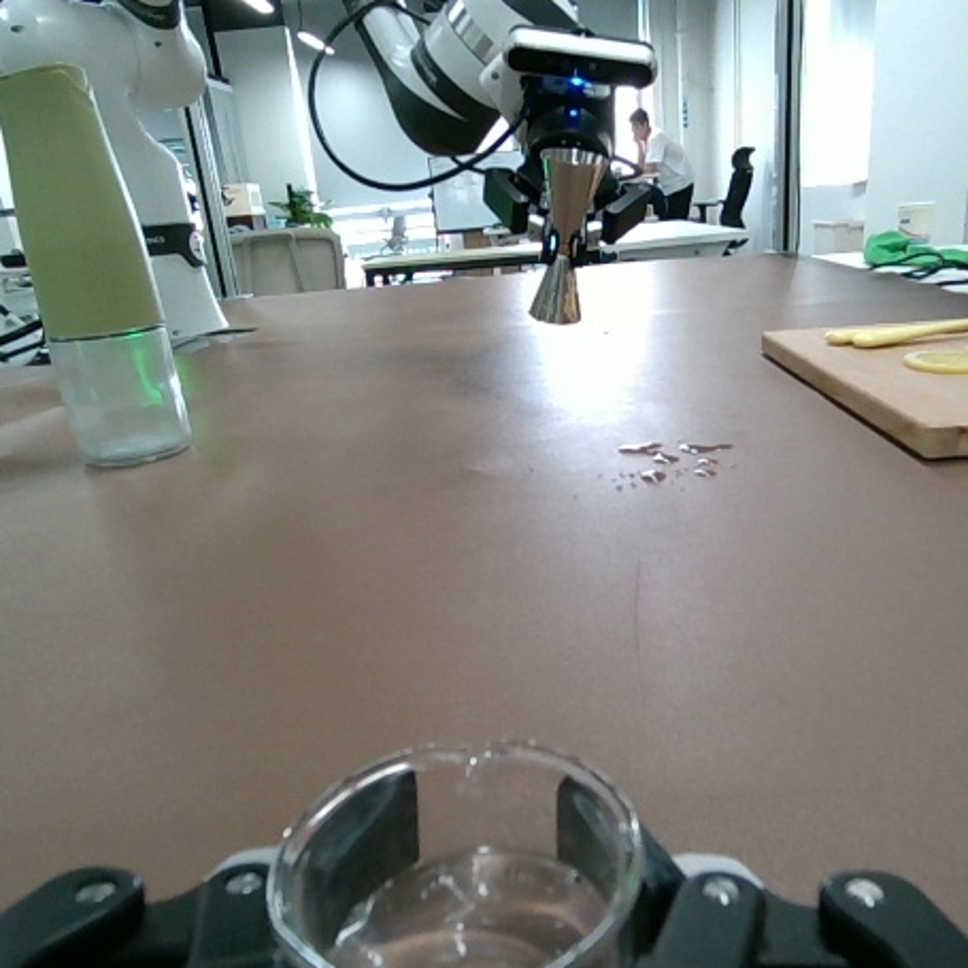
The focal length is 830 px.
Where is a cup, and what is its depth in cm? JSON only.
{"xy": [456, 864], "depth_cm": 14.1}
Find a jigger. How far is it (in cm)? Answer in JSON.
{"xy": [564, 232], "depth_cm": 59.2}
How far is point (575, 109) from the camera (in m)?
0.57
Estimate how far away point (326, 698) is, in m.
0.25
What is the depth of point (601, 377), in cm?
67.8
